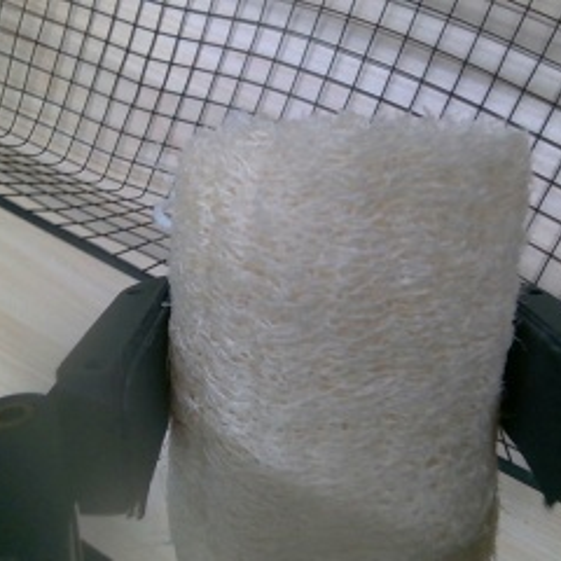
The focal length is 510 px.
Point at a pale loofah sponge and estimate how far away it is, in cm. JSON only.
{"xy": [349, 216], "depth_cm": 6.4}
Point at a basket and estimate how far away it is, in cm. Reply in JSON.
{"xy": [47, 99], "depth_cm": 26.8}
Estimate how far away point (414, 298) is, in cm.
6.7
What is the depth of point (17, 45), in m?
0.269
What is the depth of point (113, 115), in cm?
25.8
